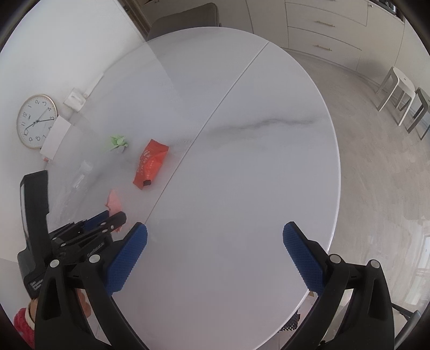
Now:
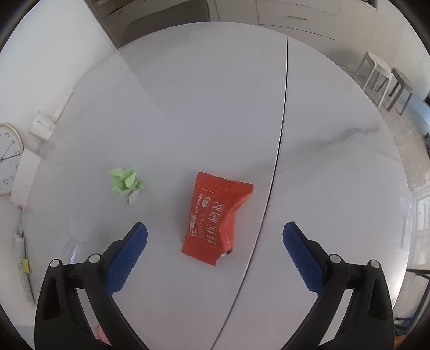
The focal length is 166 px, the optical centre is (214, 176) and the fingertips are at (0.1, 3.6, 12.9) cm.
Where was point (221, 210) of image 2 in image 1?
[148, 157]
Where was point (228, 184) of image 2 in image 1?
[159, 146]
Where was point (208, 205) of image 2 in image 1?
[145, 155]
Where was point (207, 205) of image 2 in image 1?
[145, 155]
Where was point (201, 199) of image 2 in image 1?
[145, 152]
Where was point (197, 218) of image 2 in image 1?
[140, 162]
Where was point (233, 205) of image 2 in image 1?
[155, 155]
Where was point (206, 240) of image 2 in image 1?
[140, 173]
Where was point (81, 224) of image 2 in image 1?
[89, 163]
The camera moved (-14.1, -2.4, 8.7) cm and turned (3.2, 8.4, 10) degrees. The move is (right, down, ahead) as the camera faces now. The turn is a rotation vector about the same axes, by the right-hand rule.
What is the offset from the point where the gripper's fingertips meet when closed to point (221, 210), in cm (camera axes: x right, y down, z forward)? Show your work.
In image 1: (148, 157)
Lens distortion: too large to triangulate
Depth: about 13.5 cm
Right of the camera = (x - centre x) * depth / focal length = (221 - 214) * 13.5 / 166 = 0.6 cm
Down from the camera = (y - centre y) * depth / focal length = (210 - 176) * 13.5 / 166 = 2.8 cm
From the fingertips = (right, down, depth) - fingertips = (0.6, 2.8, 13.5) - (0.1, 3.6, 12.9) = (0.5, -0.8, 0.6) cm
Between the fingers? maybe
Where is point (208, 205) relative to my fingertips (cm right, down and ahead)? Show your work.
In image 1: (145, 155)
Lens distortion: too large to triangulate
Depth: about 14.0 cm
Right of the camera = (x - centre x) * depth / focal length = (208 - 214) * 14.0 / 166 = -0.5 cm
Down from the camera = (y - centre y) * depth / focal length = (205 - 176) * 14.0 / 166 = 2.4 cm
From the fingertips = (right, down, depth) - fingertips = (-0.5, 2.4, 14.0) - (0.1, 3.6, 12.9) = (-0.6, -1.2, 1.1) cm
Between the fingers? maybe
